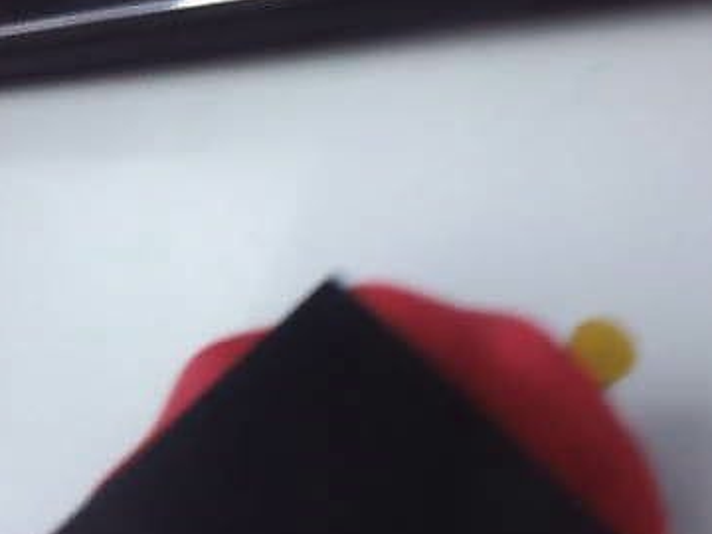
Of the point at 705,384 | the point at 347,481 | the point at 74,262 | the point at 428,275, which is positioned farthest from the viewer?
the point at 74,262

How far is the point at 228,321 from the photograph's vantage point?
148 millimetres

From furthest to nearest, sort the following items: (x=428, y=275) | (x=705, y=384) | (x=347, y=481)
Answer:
(x=428, y=275) → (x=705, y=384) → (x=347, y=481)

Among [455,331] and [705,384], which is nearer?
[455,331]

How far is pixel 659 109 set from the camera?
0.463 ft

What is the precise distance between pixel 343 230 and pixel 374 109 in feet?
0.08

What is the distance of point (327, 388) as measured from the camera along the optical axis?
3.25 inches

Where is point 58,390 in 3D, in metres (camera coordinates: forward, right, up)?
(0.152, -0.050, -0.021)

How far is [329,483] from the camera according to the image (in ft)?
0.26

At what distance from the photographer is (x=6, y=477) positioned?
0.15 metres

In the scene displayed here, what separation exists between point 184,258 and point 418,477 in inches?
3.59

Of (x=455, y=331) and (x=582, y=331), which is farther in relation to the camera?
(x=582, y=331)

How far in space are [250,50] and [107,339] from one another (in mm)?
62

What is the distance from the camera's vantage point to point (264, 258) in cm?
15.2

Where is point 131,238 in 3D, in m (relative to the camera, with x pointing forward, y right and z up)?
(0.165, -0.041, 0.005)

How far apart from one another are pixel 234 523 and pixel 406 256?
0.235 feet

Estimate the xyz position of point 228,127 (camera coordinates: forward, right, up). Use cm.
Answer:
(17.1, -2.4, 2.6)

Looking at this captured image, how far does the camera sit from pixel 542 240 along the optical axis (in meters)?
0.14

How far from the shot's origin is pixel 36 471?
146 mm

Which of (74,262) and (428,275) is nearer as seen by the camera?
(428,275)

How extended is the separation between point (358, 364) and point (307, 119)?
90 mm

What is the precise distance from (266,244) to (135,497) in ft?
0.25

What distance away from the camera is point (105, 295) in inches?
6.29
